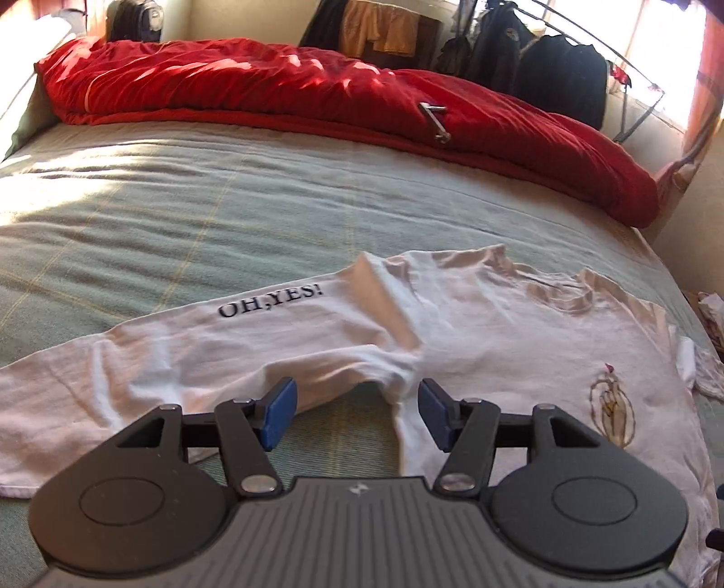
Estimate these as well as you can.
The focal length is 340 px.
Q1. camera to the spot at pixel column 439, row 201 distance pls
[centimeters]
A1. Roughly 48.1 cm

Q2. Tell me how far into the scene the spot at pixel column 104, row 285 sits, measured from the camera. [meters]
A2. Roughly 0.243 m

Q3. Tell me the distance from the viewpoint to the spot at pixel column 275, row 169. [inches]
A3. Roughly 17.7 in

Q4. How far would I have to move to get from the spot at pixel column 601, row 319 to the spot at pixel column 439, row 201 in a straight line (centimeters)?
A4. Roughly 29.2 cm

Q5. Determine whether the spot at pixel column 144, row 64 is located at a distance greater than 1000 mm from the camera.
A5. No

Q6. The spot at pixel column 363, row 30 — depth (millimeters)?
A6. Roughly 1210 mm

